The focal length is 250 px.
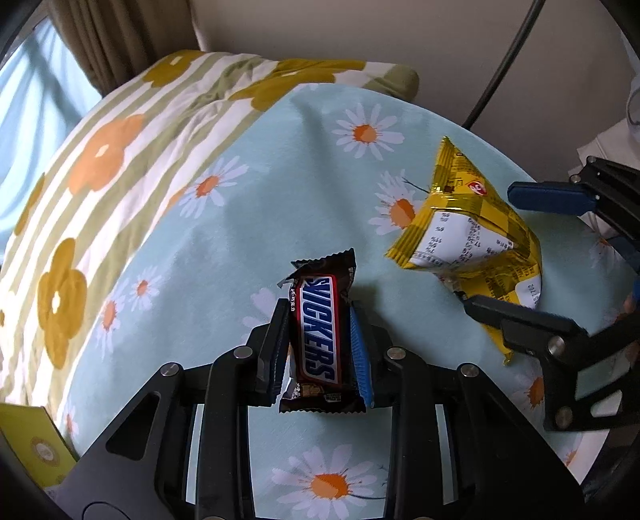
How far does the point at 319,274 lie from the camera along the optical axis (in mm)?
121

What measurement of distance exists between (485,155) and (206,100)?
624mm

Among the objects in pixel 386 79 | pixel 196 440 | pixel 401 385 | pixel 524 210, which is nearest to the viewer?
pixel 401 385

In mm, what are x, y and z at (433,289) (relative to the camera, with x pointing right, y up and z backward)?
(63, -24, -126)

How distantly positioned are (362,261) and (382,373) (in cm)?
7.2

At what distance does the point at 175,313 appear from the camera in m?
0.133

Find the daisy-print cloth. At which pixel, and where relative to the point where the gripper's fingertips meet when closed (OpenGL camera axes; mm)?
[240,224], offset (-52, 49, -23)

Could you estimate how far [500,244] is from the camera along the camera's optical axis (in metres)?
0.092

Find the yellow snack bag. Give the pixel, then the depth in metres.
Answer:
(468,248), 0.096 metres

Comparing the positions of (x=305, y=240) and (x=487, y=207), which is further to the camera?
(x=305, y=240)

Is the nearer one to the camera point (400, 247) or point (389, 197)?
point (400, 247)

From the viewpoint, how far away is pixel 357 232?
14.2 cm

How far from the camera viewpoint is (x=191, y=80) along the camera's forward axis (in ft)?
1.733

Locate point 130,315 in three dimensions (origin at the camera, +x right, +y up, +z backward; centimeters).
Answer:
(-13.9, -5.0, -13.4)

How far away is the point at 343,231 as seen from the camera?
5.60 inches

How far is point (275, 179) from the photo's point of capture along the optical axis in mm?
166

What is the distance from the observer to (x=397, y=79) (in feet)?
1.254

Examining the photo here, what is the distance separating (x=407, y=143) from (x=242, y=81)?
0.546 m

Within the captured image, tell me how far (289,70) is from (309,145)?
17.66 inches
